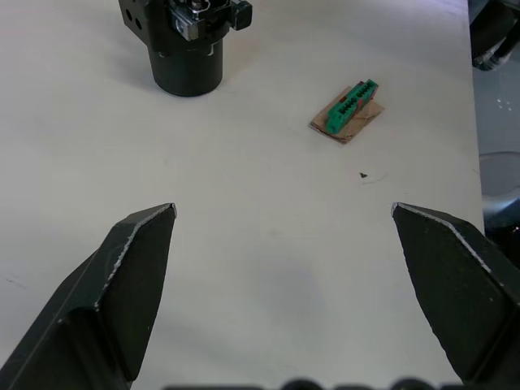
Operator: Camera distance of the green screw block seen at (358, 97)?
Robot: approximately 217 mm
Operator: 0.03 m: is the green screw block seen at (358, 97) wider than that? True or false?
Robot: false
